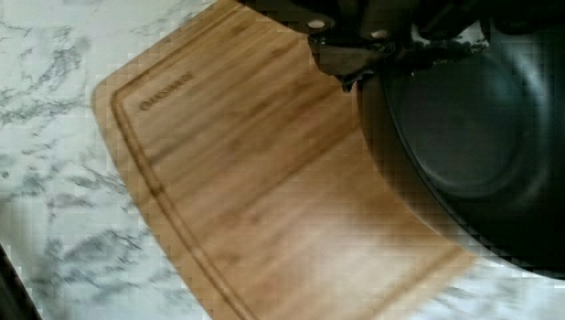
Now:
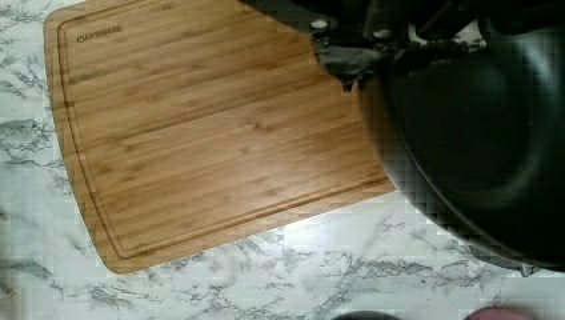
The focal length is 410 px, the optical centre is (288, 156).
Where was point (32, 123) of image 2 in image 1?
[111, 234]
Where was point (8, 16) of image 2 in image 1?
[40, 114]
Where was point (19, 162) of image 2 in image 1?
[110, 290]
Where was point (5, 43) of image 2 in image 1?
[47, 147]
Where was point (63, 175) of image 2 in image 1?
[176, 286]
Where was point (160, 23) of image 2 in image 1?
[237, 53]
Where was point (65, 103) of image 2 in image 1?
[152, 191]
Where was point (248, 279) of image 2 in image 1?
out of view
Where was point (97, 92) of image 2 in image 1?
[190, 163]
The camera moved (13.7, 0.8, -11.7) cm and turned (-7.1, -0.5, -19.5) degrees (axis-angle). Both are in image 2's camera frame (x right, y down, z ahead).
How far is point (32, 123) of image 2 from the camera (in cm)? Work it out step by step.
In image 1: (111, 234)
Lens distortion: small
With the camera's turn undone = (111, 234) rotated by (7.1, 0.5, 19.5) degrees = (109, 121)
Disparity in x = 109 - 32 = 77 px
Pixels from centre = 109 - 288 = -179 px
Depth = (focal length * move right - pixels from centre * move ahead) / disparity = (410 * 13.7 - (-179) * (-11.7)) / 77 = (5617 - 2094.3) / 77 = 3522.7 / 77 = 45.7 cm
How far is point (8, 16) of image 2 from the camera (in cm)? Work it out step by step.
In image 1: (40, 114)
Lens distortion: small
With the camera's turn undone = (40, 114) rotated by (7.1, 0.5, 19.5) degrees = (74, -20)
Disparity in x = 74 - 8 = 66 px
Pixels from centre = 74 - 288 = -214 px
Depth = (focal length * move right - pixels from centre * move ahead) / disparity = (410 * 13.7 - (-214) * (-11.7)) / 66 = (5617 - 2503.8) / 66 = 3113.2 / 66 = 47.2 cm
